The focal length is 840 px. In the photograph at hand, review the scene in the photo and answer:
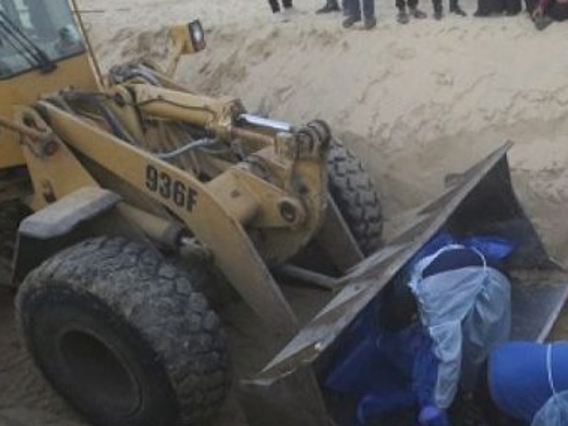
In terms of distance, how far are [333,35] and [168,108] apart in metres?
3.46

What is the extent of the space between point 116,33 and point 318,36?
3.51m

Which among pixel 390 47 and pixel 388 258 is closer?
pixel 388 258

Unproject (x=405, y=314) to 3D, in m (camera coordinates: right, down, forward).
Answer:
(0.69, 0.58, 4.77)

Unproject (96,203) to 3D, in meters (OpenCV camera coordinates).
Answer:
(-1.05, -0.05, 5.24)

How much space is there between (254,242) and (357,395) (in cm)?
116

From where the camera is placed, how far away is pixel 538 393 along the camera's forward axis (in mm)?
3904

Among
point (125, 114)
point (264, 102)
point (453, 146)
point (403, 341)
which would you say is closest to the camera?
point (403, 341)

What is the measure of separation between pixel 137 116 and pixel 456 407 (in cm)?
291

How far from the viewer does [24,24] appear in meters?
5.77

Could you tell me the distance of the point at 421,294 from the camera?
175 inches

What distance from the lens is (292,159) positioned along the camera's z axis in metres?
5.12

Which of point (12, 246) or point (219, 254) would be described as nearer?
point (219, 254)

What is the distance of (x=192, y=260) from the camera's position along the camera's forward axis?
17.1 feet

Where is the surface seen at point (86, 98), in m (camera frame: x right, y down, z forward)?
(-1.25, -0.75, 5.98)

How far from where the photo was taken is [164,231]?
522 centimetres

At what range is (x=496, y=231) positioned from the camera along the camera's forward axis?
585 centimetres

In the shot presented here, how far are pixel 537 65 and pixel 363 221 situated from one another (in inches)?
99.3

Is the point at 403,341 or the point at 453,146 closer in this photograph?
the point at 403,341

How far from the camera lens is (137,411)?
499 cm

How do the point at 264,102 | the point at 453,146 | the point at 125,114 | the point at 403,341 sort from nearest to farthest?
the point at 403,341
the point at 125,114
the point at 453,146
the point at 264,102

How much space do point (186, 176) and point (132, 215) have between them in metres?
0.57

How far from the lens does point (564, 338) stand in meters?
5.58
